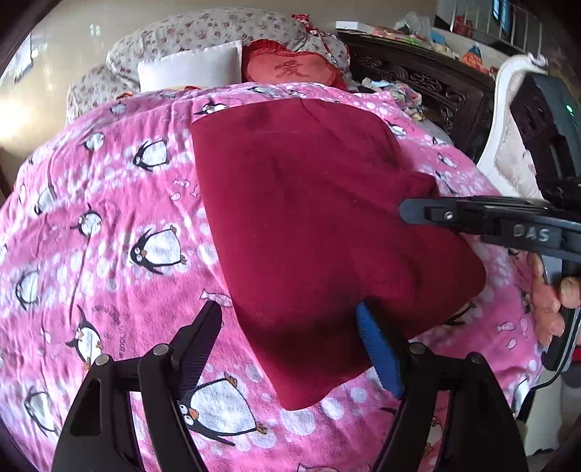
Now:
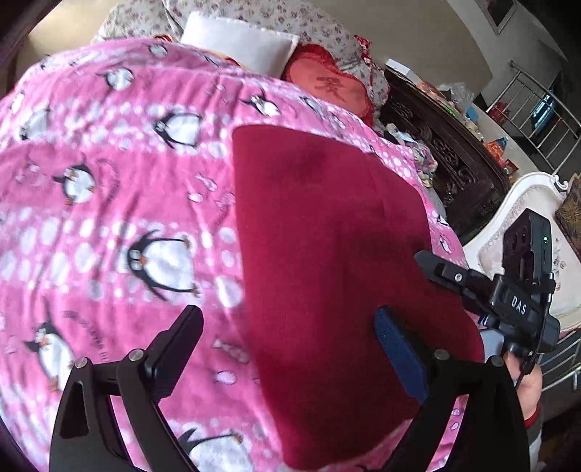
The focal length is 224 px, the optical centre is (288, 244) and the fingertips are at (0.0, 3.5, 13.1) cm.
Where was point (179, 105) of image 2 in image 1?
[146, 139]
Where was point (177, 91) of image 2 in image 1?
[141, 130]
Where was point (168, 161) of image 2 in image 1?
[150, 181]
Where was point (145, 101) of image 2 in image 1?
[119, 148]
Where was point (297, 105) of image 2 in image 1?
[244, 96]
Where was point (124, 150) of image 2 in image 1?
[116, 188]
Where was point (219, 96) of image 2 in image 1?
[174, 119]
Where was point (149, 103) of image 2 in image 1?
[123, 148]
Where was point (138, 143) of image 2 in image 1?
[125, 179]
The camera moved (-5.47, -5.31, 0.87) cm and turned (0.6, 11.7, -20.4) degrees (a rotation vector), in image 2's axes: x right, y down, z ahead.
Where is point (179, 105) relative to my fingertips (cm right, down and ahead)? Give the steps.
Same point in image 1: (146, 139)
Lens distortion: too large to triangulate
Depth by eye ≈ 18.4 cm
Right of the camera ≈ -11.7 cm
Down from the camera ≈ -14.8 cm
From the fingertips = (right, down, depth) - fingertips = (-11.7, -14.8, 18.4) - (0.0, 3.5, 13.1) = (-11.7, -18.3, 5.3) cm
Is that point where the fingertips would close? no
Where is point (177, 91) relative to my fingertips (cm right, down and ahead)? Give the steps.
Same point in image 1: (141, 130)
Lens distortion: too large to triangulate
Depth by eye ≈ 18.2 cm
Right of the camera ≈ -12.3 cm
Down from the camera ≈ -16.9 cm
From the fingertips = (right, down, depth) - fingertips = (-12.3, -16.9, 18.2) - (0.0, 3.5, 13.1) = (-12.3, -20.4, 5.1) cm
Is that point where the fingertips would close? no
